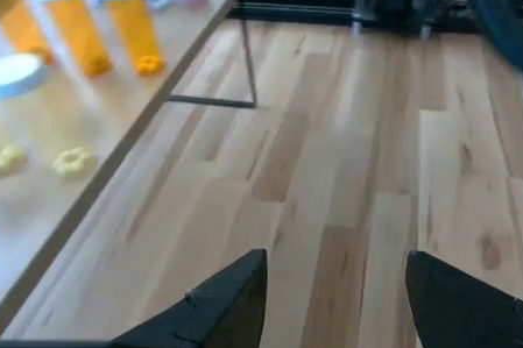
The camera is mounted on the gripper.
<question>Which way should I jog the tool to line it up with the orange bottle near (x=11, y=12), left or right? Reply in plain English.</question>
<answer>To center on the orange bottle near (x=11, y=12), the arm must translate left.</answer>
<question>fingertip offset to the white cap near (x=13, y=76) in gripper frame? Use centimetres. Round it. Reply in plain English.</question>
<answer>The fingertips will meet the white cap near (x=13, y=76) after a gripper-frame move of 14 centimeters left, 5 centimeters up and 8 centimeters forward.</answer>
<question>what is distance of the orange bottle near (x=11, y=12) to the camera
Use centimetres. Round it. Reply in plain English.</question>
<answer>Measured from the camera, the orange bottle near (x=11, y=12) is 25 centimeters away.</answer>
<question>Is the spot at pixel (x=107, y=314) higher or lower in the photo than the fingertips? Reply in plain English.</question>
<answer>The spot at pixel (x=107, y=314) is lower in the photo.</answer>
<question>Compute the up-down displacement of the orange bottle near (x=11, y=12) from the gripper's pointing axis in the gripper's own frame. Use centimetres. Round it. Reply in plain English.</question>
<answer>On the wrist cam picture, the orange bottle near (x=11, y=12) is away from where the fingers aim, vertically, by 9 centimeters up.</answer>
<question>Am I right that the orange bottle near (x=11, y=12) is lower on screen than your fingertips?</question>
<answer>No.</answer>
